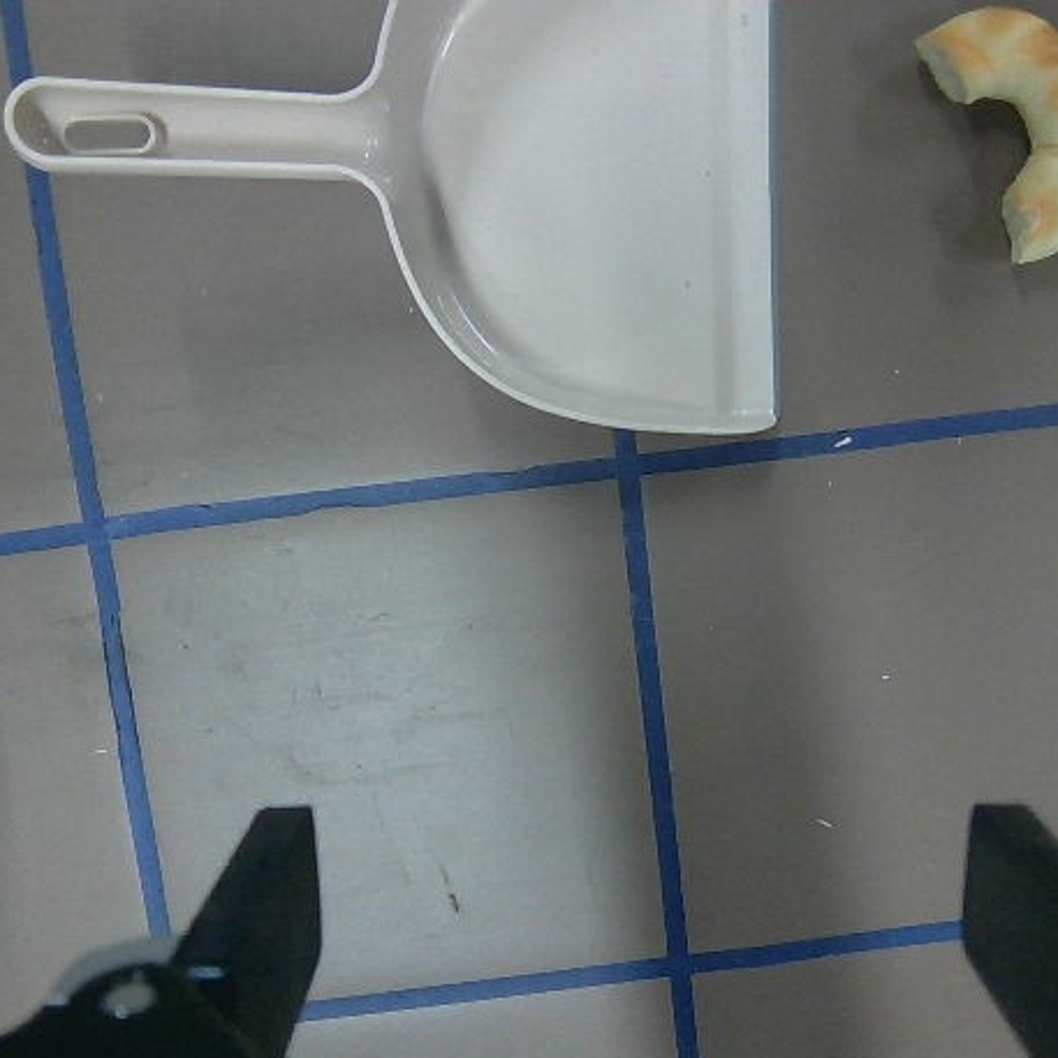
gripper aperture needed for the dustpan handle seen at column 70, row 126?
A) 30 millimetres
B) 62 millimetres
C) 15 millimetres

A

In this picture, how far from the camera is the dustpan handle seen at column 70, row 126?
A) 177 millimetres
B) 380 millimetres

B

how long is the thing, the dustpan handle seen at column 70, row 126
A) 230 millimetres
B) 129 millimetres

B

